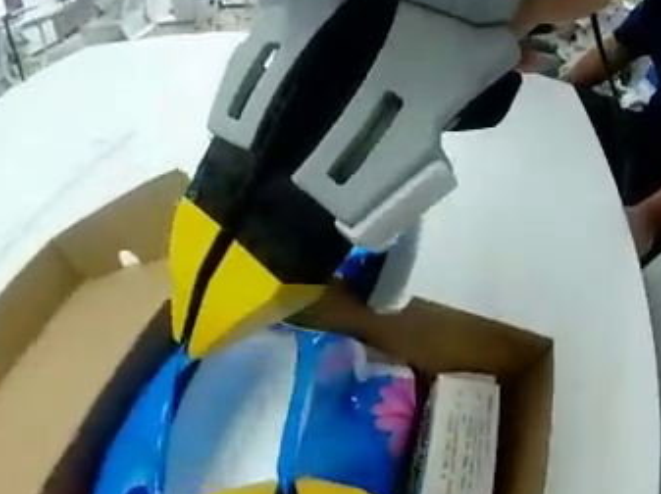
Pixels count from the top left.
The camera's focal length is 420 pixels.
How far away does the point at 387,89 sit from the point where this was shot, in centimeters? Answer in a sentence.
The point at 387,89 sits about 9.6 centimetres away.

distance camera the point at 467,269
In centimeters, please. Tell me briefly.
Maybe 29.3 centimetres.

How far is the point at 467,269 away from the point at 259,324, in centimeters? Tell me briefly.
Around 21.2 centimetres, point to point.

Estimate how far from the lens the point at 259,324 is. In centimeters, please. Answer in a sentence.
The point at 259,324 sits about 12.0 centimetres away.

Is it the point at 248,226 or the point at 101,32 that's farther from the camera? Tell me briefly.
Probably the point at 101,32.

